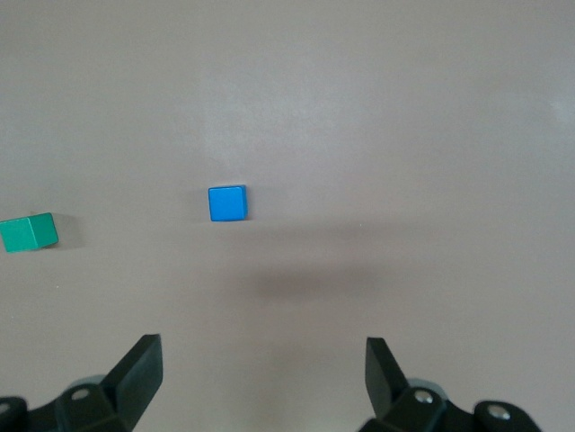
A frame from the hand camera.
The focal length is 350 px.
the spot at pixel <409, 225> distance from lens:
0.56 m
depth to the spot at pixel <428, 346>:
0.59 m
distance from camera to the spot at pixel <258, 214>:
0.56 m
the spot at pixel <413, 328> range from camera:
0.59 m
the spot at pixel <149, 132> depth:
0.54 m
